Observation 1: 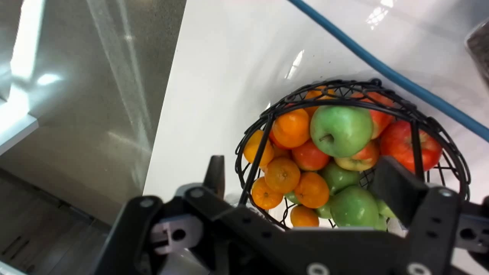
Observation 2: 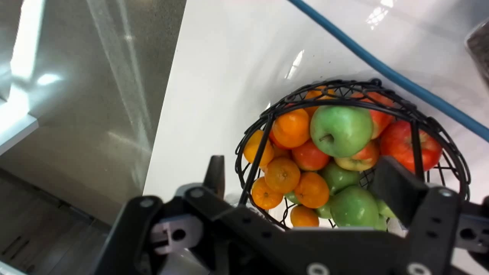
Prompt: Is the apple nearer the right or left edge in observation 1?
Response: right

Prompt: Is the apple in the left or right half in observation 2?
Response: right

